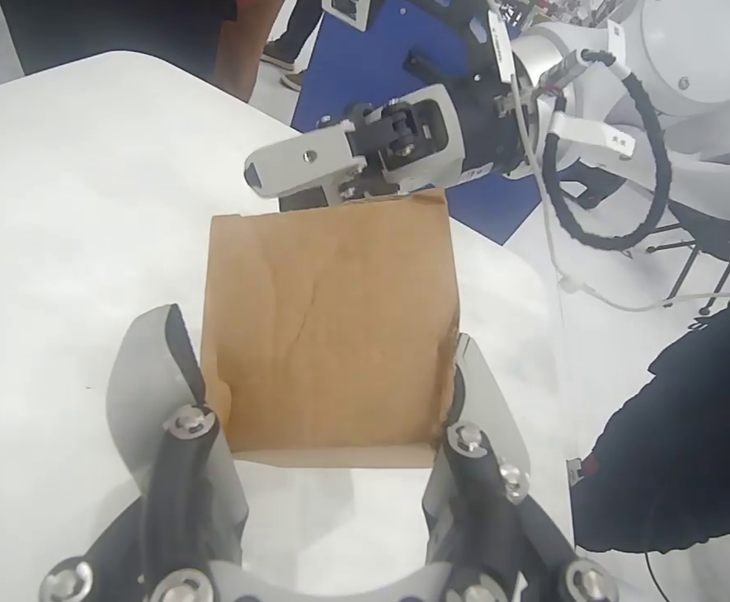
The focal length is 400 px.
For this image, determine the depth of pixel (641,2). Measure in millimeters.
about 207mm
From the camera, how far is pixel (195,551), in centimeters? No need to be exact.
about 6cm
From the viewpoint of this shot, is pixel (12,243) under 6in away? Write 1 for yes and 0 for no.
0
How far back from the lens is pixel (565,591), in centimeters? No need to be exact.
about 6cm
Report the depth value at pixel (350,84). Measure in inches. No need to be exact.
about 23in
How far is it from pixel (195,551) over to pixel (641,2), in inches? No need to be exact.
about 12in
